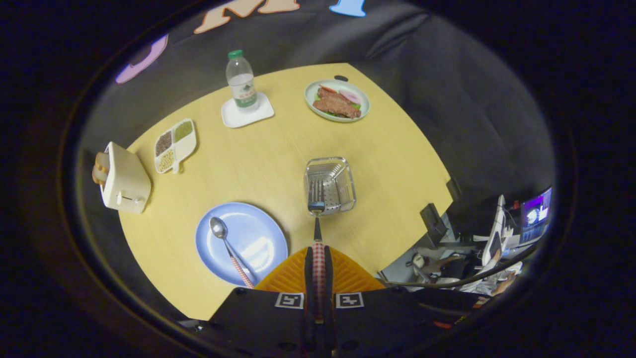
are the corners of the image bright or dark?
the corners are dark, since the view is a round fisheye shape with black around it.

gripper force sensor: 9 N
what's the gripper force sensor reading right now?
the gripper force sensor reads 9 N.

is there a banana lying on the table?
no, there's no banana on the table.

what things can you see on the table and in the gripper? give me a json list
["blue plate", "spoon", "fork", "wire basket", "plate of food", "plastic bottle", "small white tray", "divided tray with food", "white toaster with bread"]

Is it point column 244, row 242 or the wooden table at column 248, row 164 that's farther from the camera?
the wooden table at column 248, row 164

